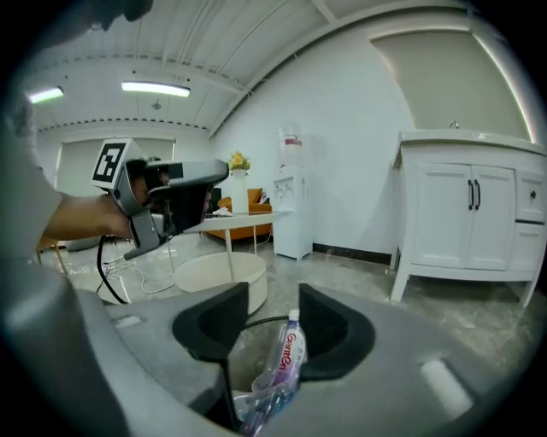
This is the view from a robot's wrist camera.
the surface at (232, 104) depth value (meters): 2.137
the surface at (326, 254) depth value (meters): 1.215
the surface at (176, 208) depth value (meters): 0.161
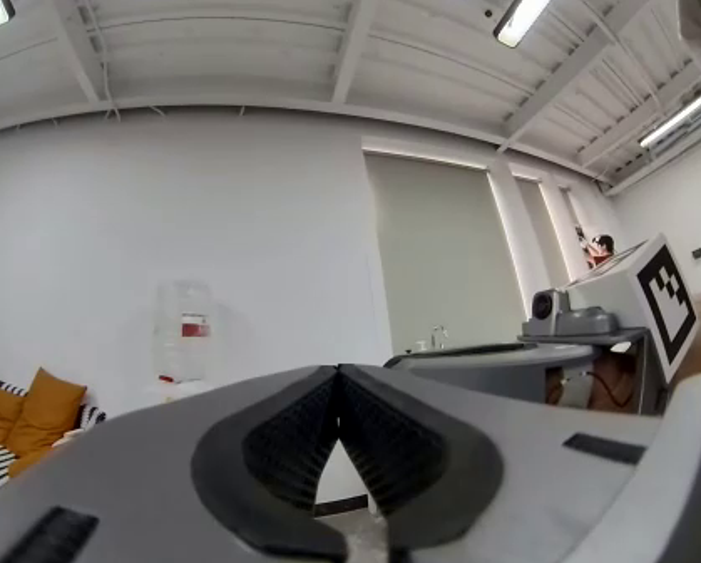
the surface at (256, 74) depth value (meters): 1.451
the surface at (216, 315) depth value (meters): 1.329
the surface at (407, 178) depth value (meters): 2.095
